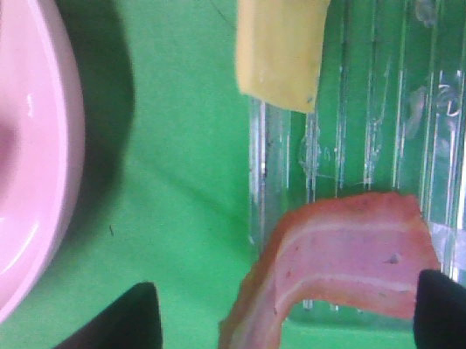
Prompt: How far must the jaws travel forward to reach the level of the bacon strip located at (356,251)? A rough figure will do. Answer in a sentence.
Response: Ignoring sideways offset, the bacon strip located at (356,251) is ahead of the fingertips along the gripper's axis by 5 cm.

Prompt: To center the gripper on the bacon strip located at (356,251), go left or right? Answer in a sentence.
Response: With respect to the fingers, the bacon strip located at (356,251) is located on the right.

